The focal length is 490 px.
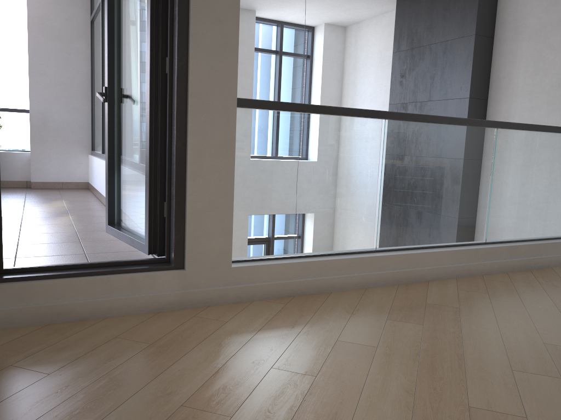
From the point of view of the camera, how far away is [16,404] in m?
1.55

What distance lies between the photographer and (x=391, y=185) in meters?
3.14

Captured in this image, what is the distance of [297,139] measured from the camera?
2.78 m

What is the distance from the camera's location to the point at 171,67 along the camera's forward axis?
2.43 metres

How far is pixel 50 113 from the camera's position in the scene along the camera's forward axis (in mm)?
6753

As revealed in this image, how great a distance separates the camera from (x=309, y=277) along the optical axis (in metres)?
2.84

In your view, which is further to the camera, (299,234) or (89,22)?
(89,22)

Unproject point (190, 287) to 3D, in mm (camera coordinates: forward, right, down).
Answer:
(2522, -465, 402)

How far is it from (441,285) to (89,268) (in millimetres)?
2149

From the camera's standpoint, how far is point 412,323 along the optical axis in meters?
2.45

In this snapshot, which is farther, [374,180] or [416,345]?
[374,180]

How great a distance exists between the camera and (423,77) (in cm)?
650

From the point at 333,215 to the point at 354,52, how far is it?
622 centimetres

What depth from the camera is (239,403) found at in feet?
5.31

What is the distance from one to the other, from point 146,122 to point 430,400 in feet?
6.13

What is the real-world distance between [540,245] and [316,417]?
292 centimetres

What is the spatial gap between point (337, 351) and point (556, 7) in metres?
4.94

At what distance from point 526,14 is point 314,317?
15.9 feet

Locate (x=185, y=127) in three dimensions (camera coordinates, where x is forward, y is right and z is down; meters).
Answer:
(2.43, -0.47, -0.41)

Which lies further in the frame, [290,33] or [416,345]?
[290,33]

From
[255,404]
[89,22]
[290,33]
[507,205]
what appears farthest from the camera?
[290,33]

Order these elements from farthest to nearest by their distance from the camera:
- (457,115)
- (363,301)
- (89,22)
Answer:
(89,22), (457,115), (363,301)

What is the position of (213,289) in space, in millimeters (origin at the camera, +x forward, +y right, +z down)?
(2566, -351, 418)
